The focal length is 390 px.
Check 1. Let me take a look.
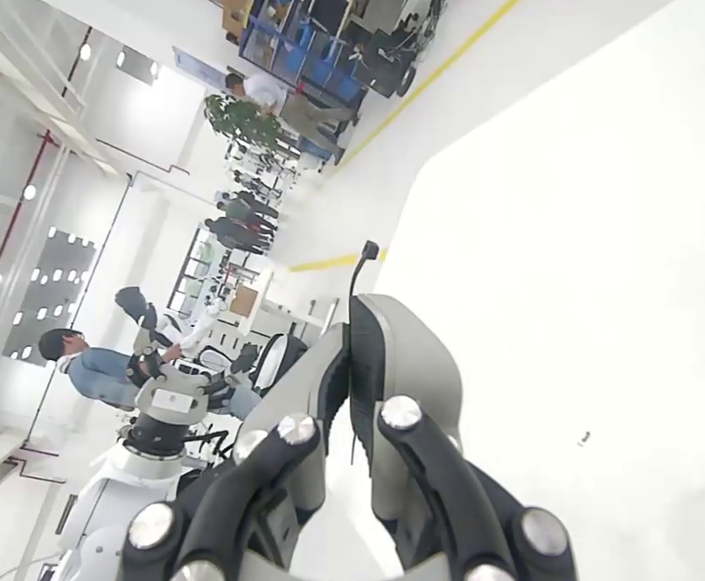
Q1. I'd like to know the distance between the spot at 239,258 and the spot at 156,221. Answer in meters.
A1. Around 1.67 m.

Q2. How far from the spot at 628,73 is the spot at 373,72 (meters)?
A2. Around 3.88 m.

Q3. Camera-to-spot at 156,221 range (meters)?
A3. Around 6.74 m.

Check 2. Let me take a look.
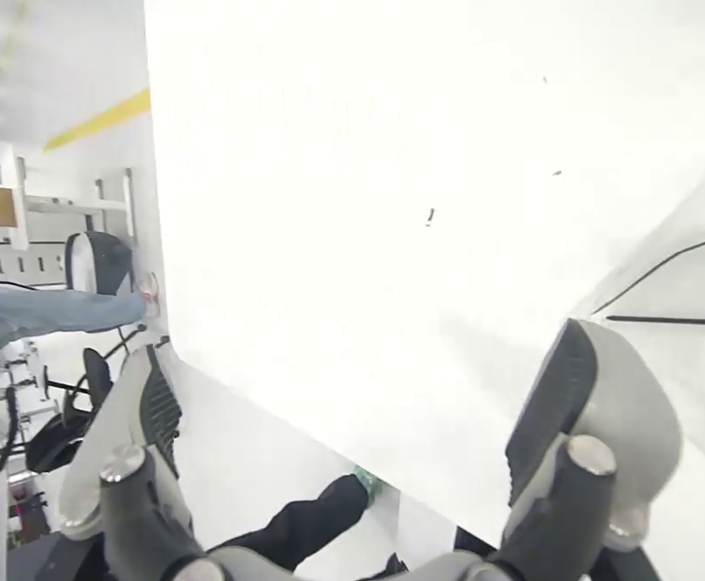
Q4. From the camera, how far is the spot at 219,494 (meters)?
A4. Around 2.23 m.

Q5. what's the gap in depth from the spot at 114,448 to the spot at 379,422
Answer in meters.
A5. Around 0.22 m.

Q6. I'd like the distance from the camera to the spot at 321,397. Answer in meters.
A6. Around 0.35 m.

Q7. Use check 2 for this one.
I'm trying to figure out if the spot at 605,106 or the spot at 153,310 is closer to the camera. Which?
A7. The spot at 605,106.

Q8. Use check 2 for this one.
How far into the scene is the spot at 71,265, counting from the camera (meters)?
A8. Around 2.69 m.

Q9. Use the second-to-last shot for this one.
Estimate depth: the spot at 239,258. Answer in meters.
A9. Around 6.45 m.

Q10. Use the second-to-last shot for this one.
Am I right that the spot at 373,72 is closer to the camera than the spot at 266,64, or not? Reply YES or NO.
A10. YES.

